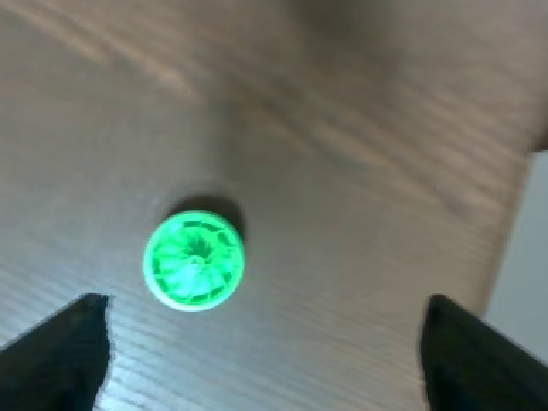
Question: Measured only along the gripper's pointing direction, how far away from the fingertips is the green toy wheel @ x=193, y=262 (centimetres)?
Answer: 12.0

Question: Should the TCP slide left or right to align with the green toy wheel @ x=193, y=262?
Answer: left

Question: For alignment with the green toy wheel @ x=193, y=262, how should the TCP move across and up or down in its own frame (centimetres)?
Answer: left 3.3, down 8.3

